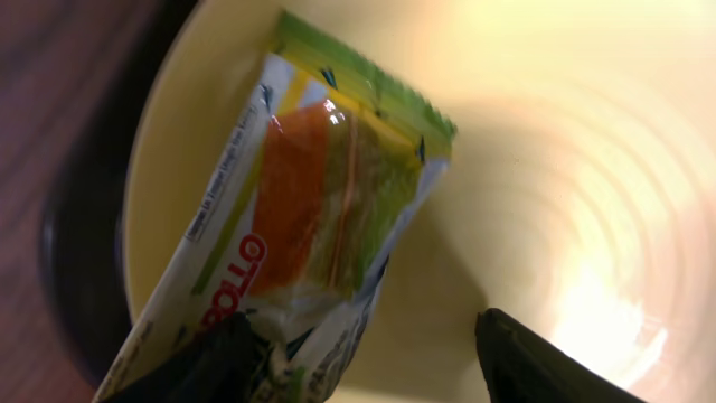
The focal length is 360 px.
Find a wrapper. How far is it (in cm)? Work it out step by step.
Pixel: (333, 160)
Opposite edges: (198, 209), (376, 296)
Size in the image = √((376 - 198)² + (296 - 209)²) = 198 px
Physical size ≈ 4.9 cm
Distance from the camera = focal length · physical size / size in the image = 360 · 4.9 / 198 = 8.9 cm
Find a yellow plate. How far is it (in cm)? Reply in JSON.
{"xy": [561, 234], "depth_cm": 9.1}
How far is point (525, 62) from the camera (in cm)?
8.6
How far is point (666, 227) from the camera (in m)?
0.086
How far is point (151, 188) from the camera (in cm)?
9.1
